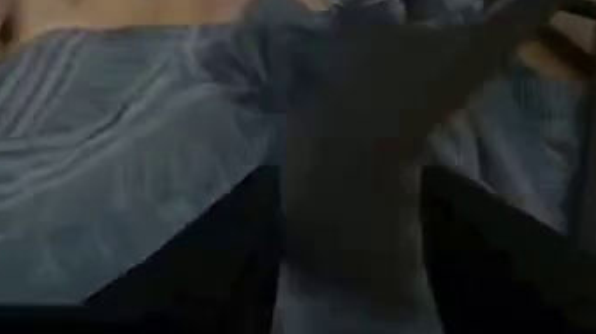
The along-axis distance from the fingertips to the fabric at (46, 174) works out to 206 mm.
To be in line with the fabric at (46, 174), the fingertips should slide 159 mm to the left.
